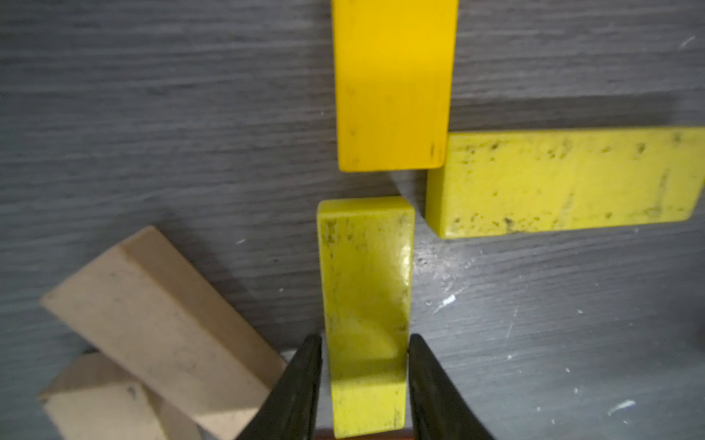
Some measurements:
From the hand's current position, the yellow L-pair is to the right.
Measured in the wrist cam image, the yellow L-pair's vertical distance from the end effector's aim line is 63 mm up.
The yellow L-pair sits 71 mm from the camera.
